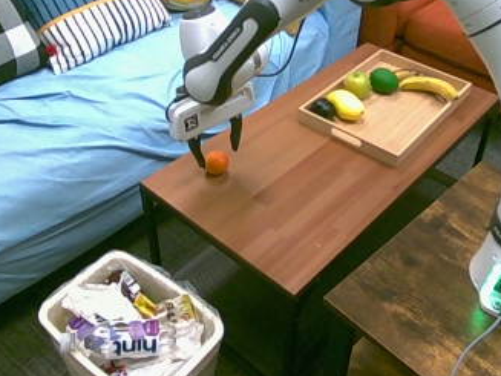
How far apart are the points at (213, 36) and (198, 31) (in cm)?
3.0
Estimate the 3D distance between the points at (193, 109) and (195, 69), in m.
0.178
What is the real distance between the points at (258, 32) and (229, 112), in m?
0.344
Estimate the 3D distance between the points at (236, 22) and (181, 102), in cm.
28.8
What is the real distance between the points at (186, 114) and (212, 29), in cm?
18.5
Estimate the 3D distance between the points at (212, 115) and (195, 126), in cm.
4.3
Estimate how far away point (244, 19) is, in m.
0.974
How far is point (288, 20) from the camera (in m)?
0.972
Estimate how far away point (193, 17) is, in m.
1.134
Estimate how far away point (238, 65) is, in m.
1.019
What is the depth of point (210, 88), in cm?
105.6
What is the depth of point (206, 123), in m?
1.256
